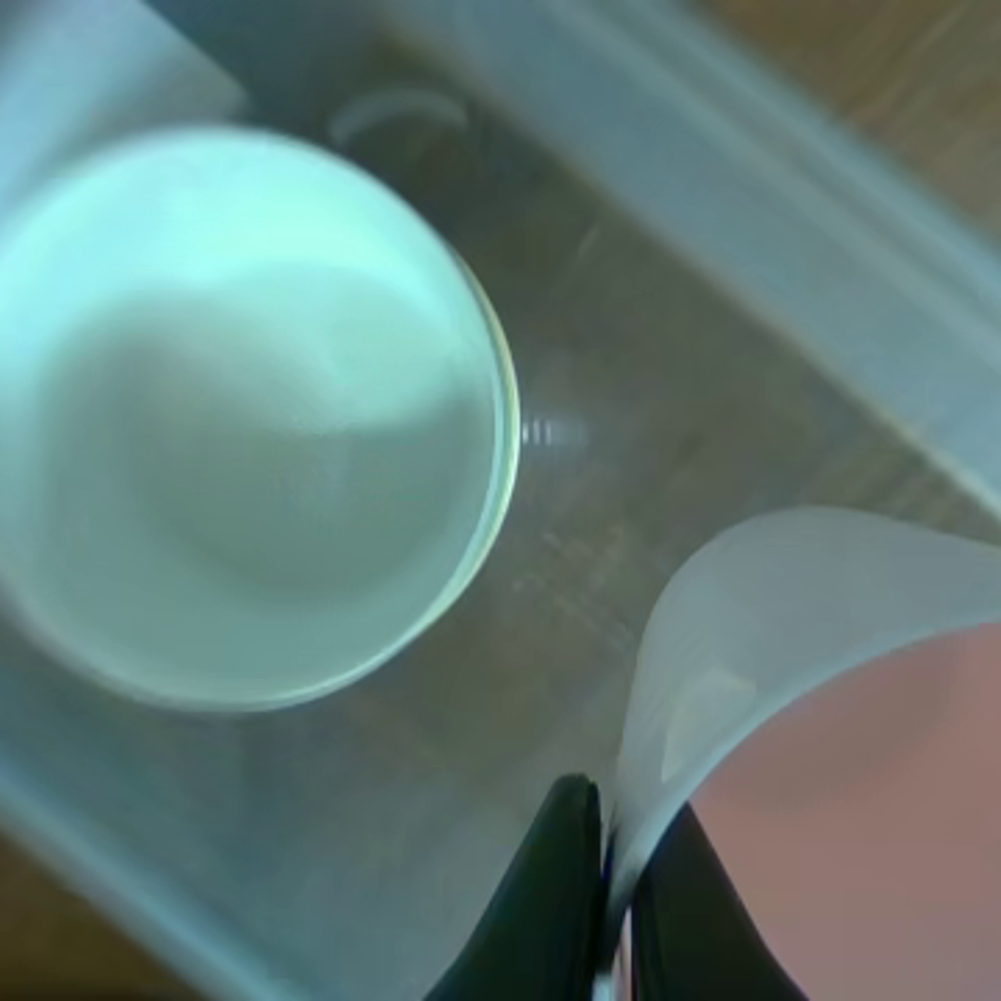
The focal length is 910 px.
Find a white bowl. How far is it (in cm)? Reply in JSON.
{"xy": [223, 393], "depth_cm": 22.1}
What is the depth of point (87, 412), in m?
0.207
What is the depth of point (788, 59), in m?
0.250
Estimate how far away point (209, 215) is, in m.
0.192
